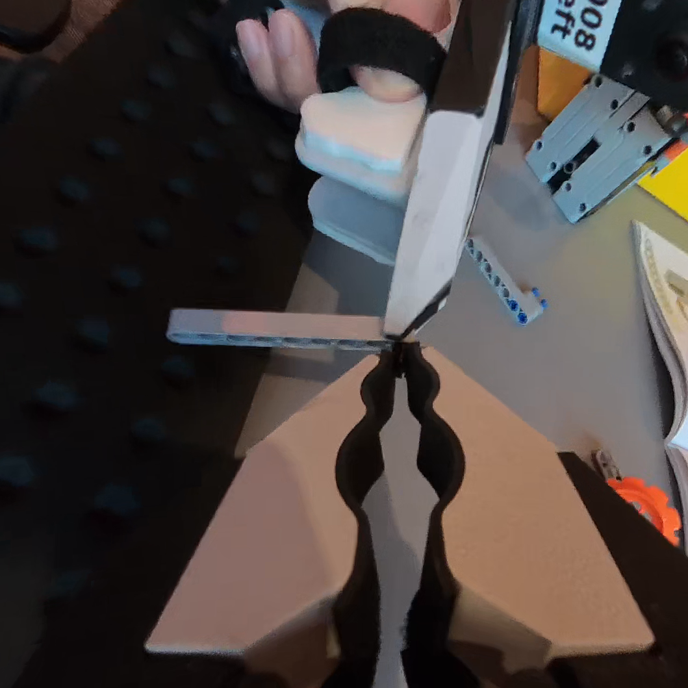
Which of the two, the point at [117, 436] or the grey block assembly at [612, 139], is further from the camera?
grey block assembly at [612, 139]
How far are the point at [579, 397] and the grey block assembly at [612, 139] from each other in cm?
15.4
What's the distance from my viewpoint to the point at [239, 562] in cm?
7.4
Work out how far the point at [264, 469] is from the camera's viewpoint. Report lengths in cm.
9.3
